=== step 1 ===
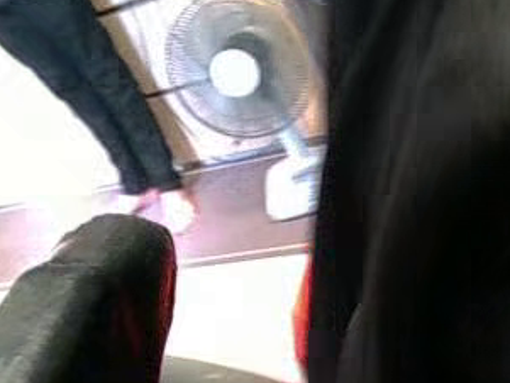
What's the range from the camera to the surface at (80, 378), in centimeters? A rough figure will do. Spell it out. Seven centimetres
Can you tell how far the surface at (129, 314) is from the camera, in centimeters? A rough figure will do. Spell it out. Eight centimetres
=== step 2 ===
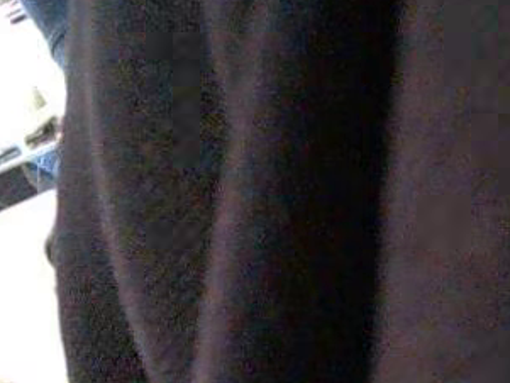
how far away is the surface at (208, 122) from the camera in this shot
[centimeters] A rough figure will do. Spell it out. Seven centimetres
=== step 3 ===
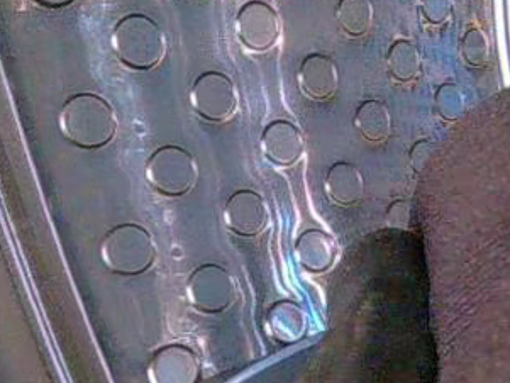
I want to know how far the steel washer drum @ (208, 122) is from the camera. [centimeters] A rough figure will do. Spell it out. Twenty-eight centimetres
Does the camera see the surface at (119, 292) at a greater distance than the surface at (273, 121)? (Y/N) N
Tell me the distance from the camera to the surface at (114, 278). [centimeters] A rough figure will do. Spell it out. Twenty-five centimetres
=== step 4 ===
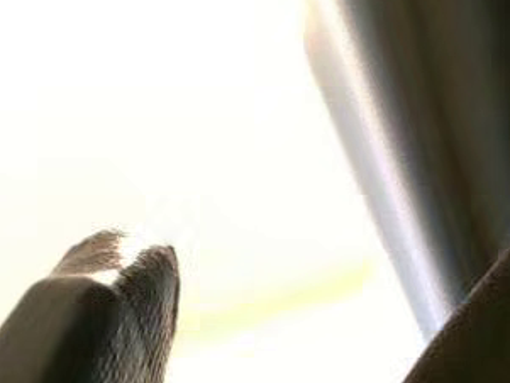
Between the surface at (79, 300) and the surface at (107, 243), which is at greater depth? The surface at (107, 243)
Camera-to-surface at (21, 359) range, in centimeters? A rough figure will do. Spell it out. Six centimetres
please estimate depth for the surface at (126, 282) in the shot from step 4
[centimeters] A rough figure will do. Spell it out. Eight centimetres
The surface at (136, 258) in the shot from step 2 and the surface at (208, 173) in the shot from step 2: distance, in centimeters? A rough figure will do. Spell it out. One centimetre
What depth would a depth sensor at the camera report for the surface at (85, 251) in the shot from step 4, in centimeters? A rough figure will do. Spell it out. Nine centimetres
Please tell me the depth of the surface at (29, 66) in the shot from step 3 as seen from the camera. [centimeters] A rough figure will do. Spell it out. Twenty-four centimetres
